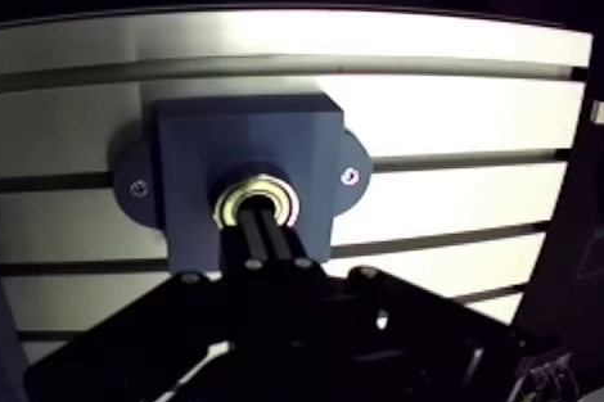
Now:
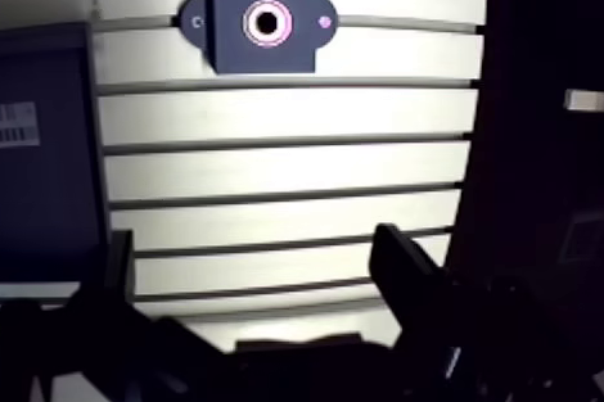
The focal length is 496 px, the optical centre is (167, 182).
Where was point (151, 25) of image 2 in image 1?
[66, 184]
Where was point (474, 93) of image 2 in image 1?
[539, 236]
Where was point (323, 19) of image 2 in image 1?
[348, 175]
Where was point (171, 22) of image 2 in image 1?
[99, 181]
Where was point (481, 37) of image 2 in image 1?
[563, 165]
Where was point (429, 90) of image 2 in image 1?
[483, 243]
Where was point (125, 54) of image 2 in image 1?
[30, 225]
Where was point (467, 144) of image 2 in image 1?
[517, 295]
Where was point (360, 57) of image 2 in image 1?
[394, 214]
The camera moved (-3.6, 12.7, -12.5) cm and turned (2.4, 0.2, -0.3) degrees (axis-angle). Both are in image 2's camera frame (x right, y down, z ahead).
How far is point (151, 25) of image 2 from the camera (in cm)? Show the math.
Same point in image 1: (66, 184)
Lens distortion: too large to triangulate
Depth by eye ≈ 35.8 cm
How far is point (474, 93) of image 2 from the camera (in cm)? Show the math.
Same point in image 1: (539, 236)
Lens distortion: too large to triangulate
Depth by eye ≈ 37.5 cm
